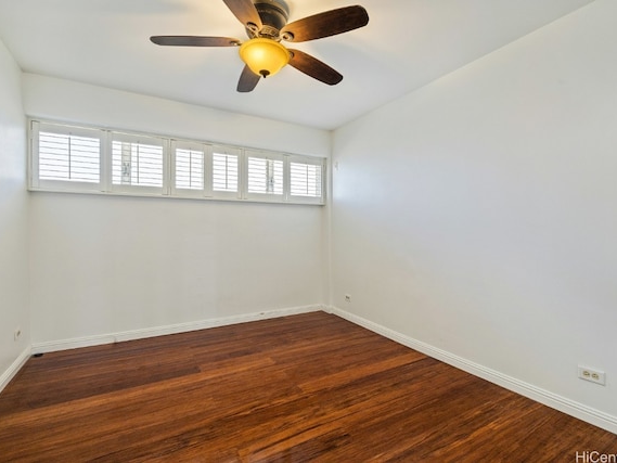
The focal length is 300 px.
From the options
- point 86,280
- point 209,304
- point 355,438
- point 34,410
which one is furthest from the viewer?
point 209,304

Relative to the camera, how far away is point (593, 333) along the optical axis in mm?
1921

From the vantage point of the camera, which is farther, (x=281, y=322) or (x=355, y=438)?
(x=281, y=322)

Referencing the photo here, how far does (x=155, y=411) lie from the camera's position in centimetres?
212

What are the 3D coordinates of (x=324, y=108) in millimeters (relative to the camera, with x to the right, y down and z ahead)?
(201, -1488, 3687)

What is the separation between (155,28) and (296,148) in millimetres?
2277

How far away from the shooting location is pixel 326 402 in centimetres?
219

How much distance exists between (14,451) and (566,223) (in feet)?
12.0

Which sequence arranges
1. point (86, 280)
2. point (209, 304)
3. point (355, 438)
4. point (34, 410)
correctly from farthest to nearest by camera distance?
point (209, 304)
point (86, 280)
point (34, 410)
point (355, 438)

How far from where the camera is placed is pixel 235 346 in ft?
10.7

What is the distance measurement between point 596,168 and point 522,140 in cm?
53

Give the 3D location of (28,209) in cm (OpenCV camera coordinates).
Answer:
(-271, -21, 303)

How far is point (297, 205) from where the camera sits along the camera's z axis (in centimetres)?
445

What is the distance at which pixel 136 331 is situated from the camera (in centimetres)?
347

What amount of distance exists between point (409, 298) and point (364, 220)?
113 cm

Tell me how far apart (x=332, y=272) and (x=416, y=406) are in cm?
251

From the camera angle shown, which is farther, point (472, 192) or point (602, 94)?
point (472, 192)

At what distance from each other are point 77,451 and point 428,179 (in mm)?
3318

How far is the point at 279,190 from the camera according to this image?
430 cm

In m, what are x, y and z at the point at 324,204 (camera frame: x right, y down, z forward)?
(0.25, -0.41, 4.62)

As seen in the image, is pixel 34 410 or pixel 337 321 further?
pixel 337 321

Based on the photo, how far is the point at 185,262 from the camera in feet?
12.2

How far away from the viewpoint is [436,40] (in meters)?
2.33
